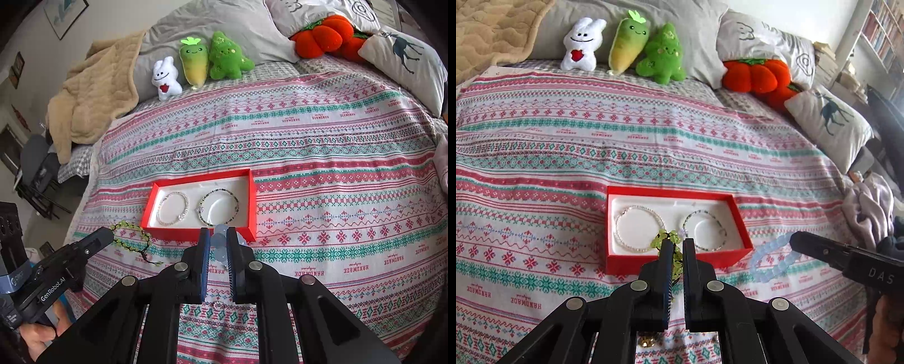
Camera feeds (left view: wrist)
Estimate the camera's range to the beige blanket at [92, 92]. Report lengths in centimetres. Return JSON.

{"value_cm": 69}

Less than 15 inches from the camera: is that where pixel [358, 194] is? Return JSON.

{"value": true}

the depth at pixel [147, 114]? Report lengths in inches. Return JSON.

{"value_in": 21}

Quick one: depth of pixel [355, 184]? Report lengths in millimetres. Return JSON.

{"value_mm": 217}

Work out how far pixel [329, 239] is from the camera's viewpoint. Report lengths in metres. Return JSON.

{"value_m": 0.19}

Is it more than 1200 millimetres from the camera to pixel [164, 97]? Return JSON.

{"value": false}

